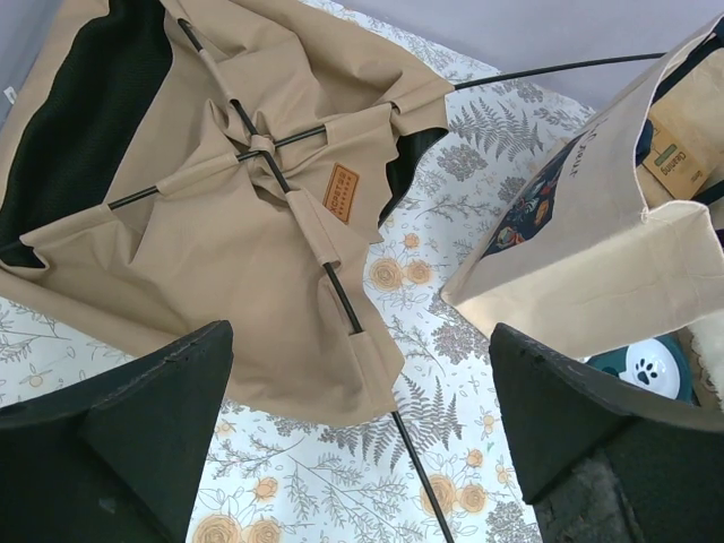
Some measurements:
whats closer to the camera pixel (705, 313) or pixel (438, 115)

pixel (705, 313)

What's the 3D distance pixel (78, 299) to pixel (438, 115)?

386 mm

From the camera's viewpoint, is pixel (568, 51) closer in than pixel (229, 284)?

no

